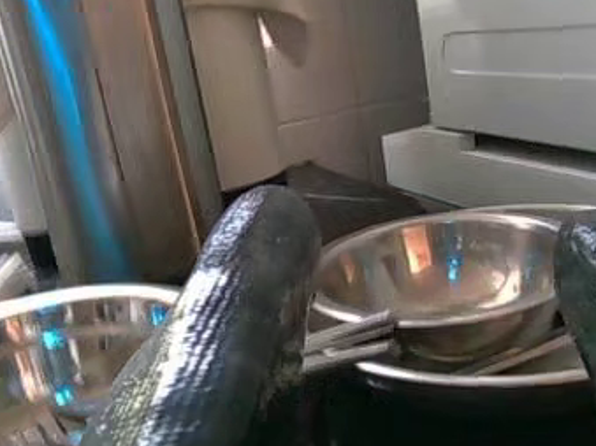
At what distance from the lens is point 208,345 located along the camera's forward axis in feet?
0.210

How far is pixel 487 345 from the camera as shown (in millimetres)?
266

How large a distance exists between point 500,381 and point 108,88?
0.286 metres

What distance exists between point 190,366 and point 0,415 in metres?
0.244

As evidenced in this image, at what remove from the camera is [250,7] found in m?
0.543

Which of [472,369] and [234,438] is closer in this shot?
[234,438]

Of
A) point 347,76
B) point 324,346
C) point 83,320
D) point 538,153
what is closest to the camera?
point 324,346

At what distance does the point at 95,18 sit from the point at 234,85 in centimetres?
16.3

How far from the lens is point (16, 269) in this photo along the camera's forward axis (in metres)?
0.490

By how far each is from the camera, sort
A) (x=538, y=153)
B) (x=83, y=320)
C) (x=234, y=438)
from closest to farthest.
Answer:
(x=234, y=438), (x=83, y=320), (x=538, y=153)

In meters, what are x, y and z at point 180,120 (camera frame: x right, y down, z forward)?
(-0.071, -0.062, 0.429)

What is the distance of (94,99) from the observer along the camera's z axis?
413 mm

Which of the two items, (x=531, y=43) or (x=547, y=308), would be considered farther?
(x=531, y=43)

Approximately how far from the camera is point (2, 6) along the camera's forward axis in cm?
40.4

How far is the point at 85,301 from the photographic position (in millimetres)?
297

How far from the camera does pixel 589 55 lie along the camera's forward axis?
1.372 ft

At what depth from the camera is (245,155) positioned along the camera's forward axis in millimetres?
565

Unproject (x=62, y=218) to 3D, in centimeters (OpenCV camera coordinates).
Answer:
(-14.5, -0.3, 44.2)

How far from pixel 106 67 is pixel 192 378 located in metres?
0.377

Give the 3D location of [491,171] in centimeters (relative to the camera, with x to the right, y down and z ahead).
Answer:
(15.0, -4.0, 53.7)

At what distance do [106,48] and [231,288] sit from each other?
0.368 meters

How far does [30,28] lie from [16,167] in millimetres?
147

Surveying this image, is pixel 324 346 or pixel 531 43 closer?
pixel 324 346
